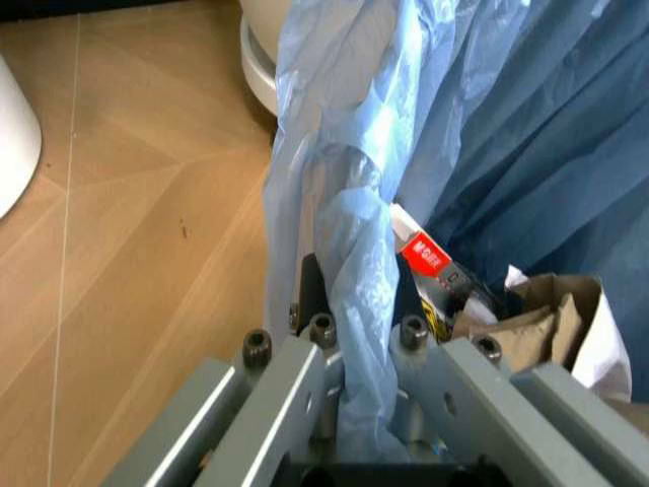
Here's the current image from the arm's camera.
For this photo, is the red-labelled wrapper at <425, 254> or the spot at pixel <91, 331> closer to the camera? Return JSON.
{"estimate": "red-labelled wrapper at <425, 254>"}
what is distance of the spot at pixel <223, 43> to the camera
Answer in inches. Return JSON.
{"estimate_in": 31.2}
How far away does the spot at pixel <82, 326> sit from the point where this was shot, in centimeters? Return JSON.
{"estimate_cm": 48.9}
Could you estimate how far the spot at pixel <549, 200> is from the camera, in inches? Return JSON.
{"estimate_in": 8.3}
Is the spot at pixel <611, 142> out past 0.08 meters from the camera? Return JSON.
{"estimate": true}
